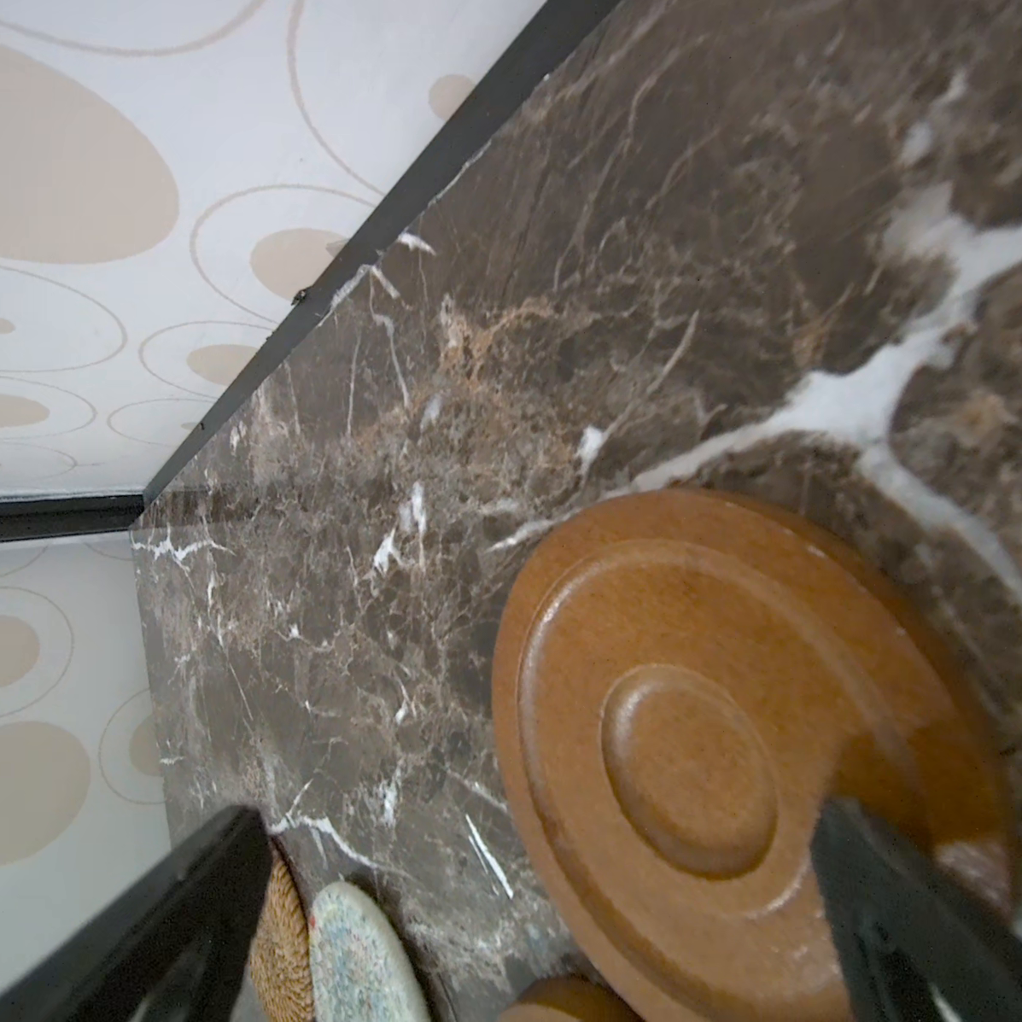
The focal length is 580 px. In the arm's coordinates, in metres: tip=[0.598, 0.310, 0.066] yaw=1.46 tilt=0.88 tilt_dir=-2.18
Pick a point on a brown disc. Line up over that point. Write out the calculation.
Brown disc: pixel (723, 678)
Going straight down, the gripper lands at: (677, 745)
Offset right in the image ≈ 0.011 m
Offset up in the image ≈ 0.017 m
Image right, in the arm's axes = (cos(yaw), sin(yaw)) = (cos(1.46), sin(1.46)) = (0.111, 0.994)
Image up, in the arm's axes = (-sin(yaw), cos(yaw)) = (-0.994, 0.111)
Move = offset right × image right + offset up × image up = 0.011 × (0.111, 0.994) + 0.017 × (-0.994, 0.111) = (-0.016, 0.013) m
Target = tip + move = (0.598, 0.310) + (-0.016, 0.013) = (0.582, 0.323) m
Length of the move = √((-0.016)² + 0.013²) = 0.021 m
Lined up to begin with (within 0.02 m)? 0.021 ≥ 0.02, so no
